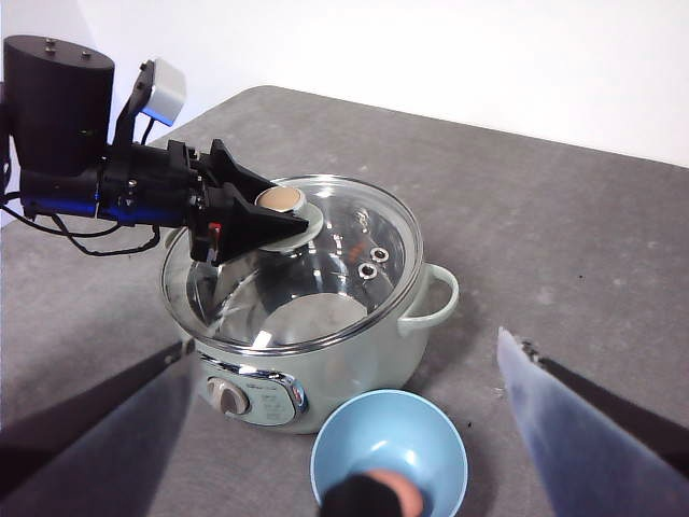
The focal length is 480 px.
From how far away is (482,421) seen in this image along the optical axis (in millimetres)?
452

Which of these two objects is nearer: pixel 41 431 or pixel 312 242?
pixel 41 431

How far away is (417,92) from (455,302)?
597 millimetres

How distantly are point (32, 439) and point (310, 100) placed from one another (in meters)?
1.005

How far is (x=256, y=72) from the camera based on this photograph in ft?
3.540

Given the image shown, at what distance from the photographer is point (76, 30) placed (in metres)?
1.200

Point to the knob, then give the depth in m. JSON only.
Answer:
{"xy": [282, 203], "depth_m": 0.410}

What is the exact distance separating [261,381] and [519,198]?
47.8 cm

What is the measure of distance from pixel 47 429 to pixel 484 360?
466 mm

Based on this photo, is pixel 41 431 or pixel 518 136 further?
pixel 518 136

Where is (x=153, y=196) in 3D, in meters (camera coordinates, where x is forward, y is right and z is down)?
(0.353, -0.145, -0.044)

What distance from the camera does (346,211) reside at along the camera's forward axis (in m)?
0.505

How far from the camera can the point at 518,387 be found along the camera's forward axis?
12.1cm

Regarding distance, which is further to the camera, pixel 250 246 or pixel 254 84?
pixel 254 84

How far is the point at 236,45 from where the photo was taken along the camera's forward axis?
106.0cm

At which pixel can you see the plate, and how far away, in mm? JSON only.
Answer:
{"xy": [430, 436], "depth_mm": 409}

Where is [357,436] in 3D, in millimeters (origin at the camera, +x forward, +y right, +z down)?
(417, 4, 154)

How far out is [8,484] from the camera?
0.066 meters

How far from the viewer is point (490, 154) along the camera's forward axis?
30.97 inches

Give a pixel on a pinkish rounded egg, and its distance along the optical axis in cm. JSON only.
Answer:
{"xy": [409, 495], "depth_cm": 38.0}
